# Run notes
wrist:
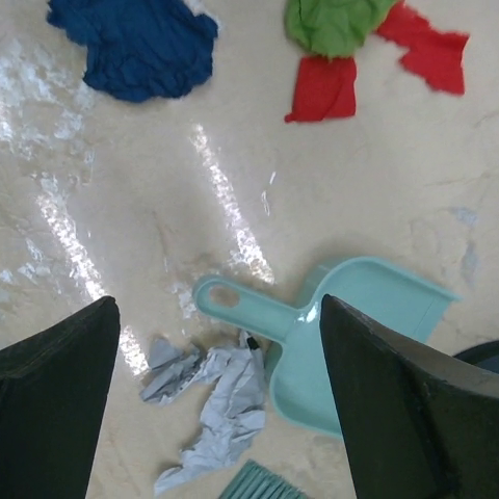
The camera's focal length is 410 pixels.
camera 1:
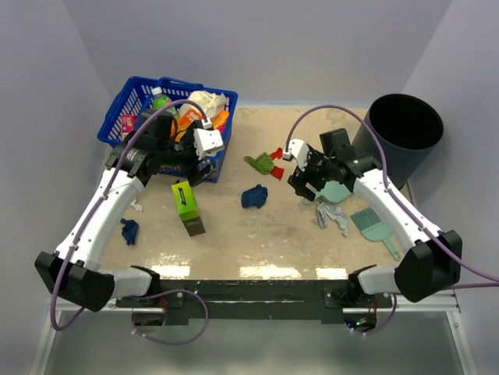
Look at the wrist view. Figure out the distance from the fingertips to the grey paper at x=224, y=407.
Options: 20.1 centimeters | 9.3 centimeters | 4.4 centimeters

20.1 centimeters

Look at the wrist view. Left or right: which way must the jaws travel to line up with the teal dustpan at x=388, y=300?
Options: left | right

right

